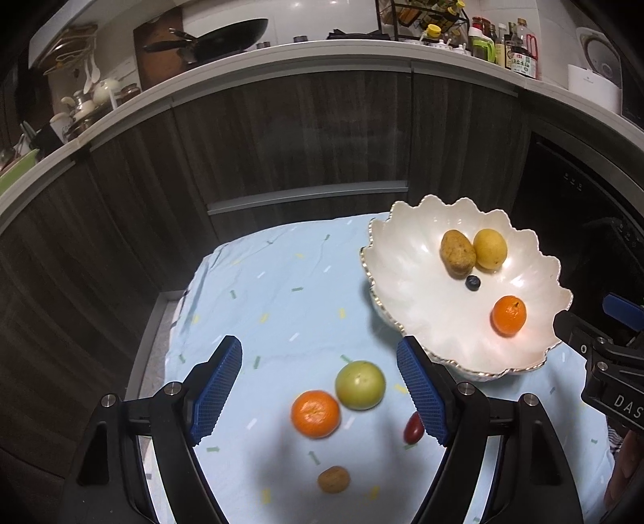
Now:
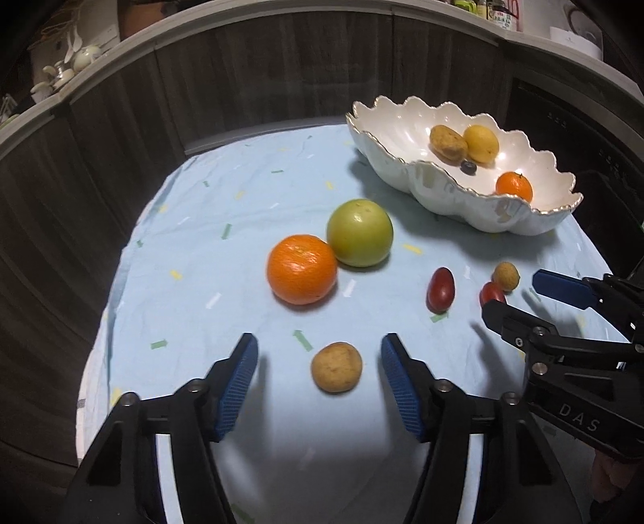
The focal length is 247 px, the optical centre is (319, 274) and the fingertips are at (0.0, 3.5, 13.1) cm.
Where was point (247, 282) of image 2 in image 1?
[276, 413]
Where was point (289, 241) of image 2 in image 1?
[306, 397]
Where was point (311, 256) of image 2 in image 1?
[321, 411]
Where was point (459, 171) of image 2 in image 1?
[463, 287]
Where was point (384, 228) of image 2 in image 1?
[378, 386]
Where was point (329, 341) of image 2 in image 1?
[331, 464]
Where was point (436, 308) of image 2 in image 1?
[409, 441]
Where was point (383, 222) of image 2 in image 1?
[377, 382]
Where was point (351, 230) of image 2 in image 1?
[352, 389]
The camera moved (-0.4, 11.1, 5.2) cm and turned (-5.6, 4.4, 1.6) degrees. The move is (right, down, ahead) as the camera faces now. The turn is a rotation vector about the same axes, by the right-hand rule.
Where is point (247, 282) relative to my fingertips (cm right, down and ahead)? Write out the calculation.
Match in image 1: (276, 413)
Lens distortion: too large to triangulate
Estimated depth: about 17.2 cm
Right of the camera = (x - centre x) * depth / focal length = (247 - 319) * 17.2 / 247 = -5.0 cm
Down from the camera = (y - centre y) * depth / focal length = (282 - 274) * 17.2 / 247 = 0.6 cm
From the fingertips = (right, down, depth) - fingertips = (-5.0, 0.6, 17.2) - (0.0, 3.5, 13.1) = (-5.0, -2.9, 4.1) cm
Between the fingers? no
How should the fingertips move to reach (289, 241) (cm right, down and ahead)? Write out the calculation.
Match in image 1: (306, 397)
Lens distortion: too large to triangulate
Estimated depth: about 14.9 cm
Right of the camera = (x - centre x) * depth / focal length = (289 - 319) * 14.9 / 247 = -1.8 cm
Down from the camera = (y - centre y) * depth / focal length = (241 - 274) * 14.9 / 247 = -2.0 cm
From the fingertips = (right, down, depth) - fingertips = (-1.8, -2.0, 14.9) - (0.0, 3.5, 13.1) = (-1.8, -5.5, 1.8) cm
Between the fingers? no
